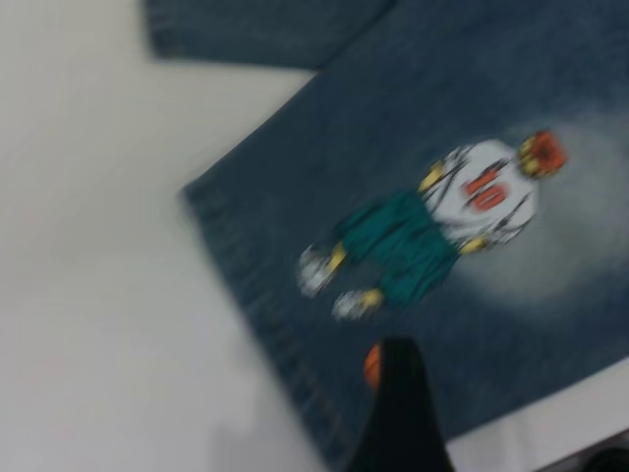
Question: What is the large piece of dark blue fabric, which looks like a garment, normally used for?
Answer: Wearing as clothing

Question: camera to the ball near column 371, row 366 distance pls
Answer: 0.32 m

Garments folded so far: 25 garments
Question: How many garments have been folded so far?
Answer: 25 garments

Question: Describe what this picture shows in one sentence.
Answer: A dark blue denim-like garment decorated with a cartoonish figure in a white top and green bottoms lies on a pale surface, with a dark gripper finger at the bottom edge.

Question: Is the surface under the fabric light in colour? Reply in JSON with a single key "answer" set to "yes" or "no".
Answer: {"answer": "yes"}

